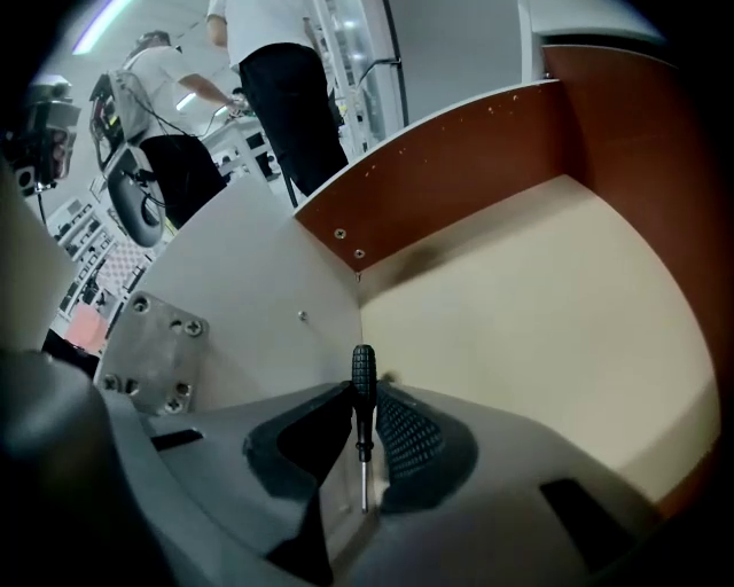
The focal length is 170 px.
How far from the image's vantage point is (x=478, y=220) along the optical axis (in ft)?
0.45

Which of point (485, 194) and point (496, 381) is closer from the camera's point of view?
point (496, 381)

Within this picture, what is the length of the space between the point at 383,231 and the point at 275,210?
0.10 m

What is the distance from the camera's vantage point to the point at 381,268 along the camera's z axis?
18.1 centimetres

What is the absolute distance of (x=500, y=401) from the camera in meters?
0.08

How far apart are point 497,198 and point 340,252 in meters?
0.17

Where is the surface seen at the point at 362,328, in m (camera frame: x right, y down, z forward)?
(-0.003, 0.033, 0.162)

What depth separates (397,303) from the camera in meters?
0.15

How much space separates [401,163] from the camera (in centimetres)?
11.2

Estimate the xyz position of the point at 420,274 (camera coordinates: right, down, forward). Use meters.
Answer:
(0.049, -0.017, 0.151)

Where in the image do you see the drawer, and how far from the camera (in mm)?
(517, 299), 93 mm

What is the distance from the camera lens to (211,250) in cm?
7.8

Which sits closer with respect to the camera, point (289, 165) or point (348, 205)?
point (348, 205)

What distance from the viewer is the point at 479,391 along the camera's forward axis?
0.285 ft

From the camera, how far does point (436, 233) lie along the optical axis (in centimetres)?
16.0

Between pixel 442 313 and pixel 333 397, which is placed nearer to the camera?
pixel 333 397

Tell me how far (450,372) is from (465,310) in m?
0.04

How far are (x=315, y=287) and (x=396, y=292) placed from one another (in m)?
0.07
